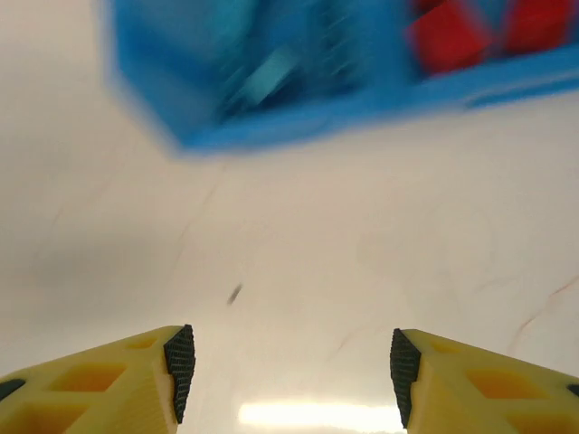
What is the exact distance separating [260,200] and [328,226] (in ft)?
0.205

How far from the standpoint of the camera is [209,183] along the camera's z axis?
1.032ft

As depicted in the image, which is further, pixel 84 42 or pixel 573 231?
pixel 84 42

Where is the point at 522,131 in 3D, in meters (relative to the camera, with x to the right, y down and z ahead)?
(0.156, -0.057, 0.234)

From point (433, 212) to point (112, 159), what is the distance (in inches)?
11.81

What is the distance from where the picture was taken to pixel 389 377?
0.265 metres

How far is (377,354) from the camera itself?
0.267m

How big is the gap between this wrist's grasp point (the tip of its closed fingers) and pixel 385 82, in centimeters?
15.5

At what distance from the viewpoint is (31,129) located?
0.390m

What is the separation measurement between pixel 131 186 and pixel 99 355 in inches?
11.78

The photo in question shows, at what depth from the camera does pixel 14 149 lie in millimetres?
399

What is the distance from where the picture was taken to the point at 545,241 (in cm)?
23.1

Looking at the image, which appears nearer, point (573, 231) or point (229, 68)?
point (573, 231)

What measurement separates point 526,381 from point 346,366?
0.228m

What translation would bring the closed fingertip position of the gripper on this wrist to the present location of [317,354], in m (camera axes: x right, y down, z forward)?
(0.023, 0.077, 0.189)

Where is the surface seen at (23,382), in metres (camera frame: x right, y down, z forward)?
(-0.047, 0.029, 0.063)

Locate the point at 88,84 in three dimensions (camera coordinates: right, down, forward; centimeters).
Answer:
(-20.5, -13.6, 36.2)

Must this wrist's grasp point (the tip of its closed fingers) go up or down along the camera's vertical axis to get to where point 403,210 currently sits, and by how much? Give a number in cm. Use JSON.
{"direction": "up", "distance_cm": 3.9}

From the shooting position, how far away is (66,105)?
37.2 cm

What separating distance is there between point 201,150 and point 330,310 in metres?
0.156

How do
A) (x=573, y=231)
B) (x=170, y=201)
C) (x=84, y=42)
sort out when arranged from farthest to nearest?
(x=84, y=42) > (x=170, y=201) > (x=573, y=231)

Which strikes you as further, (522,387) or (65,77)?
(65,77)

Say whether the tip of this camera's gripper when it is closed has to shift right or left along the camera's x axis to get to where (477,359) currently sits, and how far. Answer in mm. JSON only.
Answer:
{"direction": "right", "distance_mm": 37}

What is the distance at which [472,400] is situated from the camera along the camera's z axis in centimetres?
5.8

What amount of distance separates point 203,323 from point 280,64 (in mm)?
226

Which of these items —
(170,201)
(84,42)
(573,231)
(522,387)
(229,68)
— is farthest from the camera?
(84,42)

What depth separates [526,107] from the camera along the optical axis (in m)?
0.233
